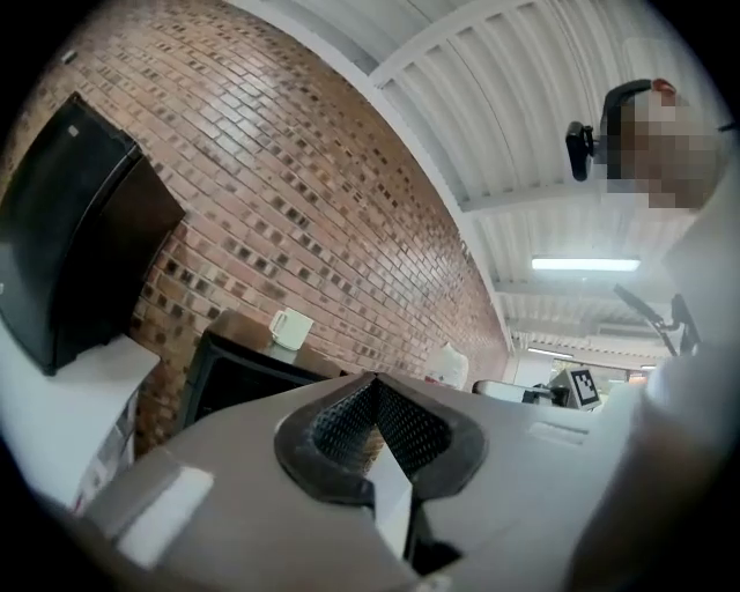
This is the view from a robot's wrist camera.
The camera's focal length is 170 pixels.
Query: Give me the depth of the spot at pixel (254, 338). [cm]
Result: Approximately 34.4 cm.
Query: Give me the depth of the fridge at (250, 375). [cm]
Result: Approximately 26.4 cm.
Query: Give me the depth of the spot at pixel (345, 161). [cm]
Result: Approximately 75.4 cm.
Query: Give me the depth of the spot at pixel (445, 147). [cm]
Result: Approximately 123.8 cm.
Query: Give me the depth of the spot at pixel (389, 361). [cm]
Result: Approximately 103.2 cm.
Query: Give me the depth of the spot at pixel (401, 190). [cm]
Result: Approximately 101.7 cm.
